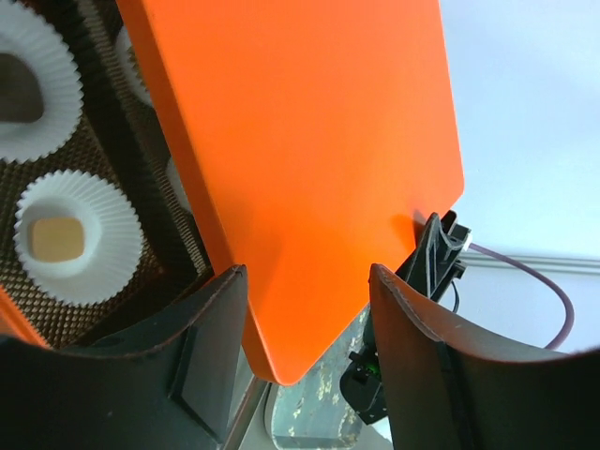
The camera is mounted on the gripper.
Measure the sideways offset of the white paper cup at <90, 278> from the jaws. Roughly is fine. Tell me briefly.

13 cm to the left or so.

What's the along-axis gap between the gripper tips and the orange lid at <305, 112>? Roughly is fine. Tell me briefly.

Something like 8 cm.

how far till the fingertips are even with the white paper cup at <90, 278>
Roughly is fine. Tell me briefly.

3 cm ahead.

